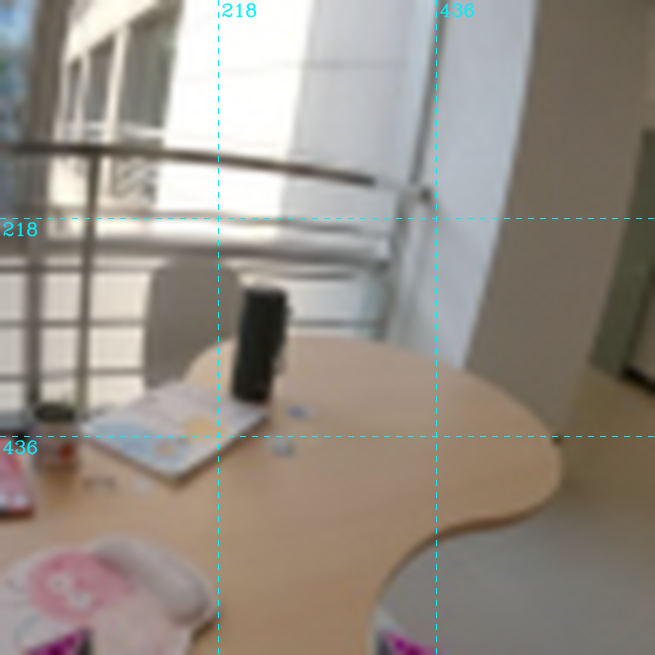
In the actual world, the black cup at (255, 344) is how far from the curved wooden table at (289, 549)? 0.45 m.
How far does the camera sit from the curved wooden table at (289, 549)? 0.72 m.
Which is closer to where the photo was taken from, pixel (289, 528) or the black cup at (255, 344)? Pixel (289, 528).
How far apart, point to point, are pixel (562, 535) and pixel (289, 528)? 2.02 m.
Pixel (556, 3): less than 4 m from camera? Yep.
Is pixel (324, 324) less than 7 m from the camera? Yep.
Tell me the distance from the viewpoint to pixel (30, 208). 1.87 m.
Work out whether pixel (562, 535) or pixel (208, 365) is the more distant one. Pixel (562, 535).
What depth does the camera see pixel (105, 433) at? 0.87 m.
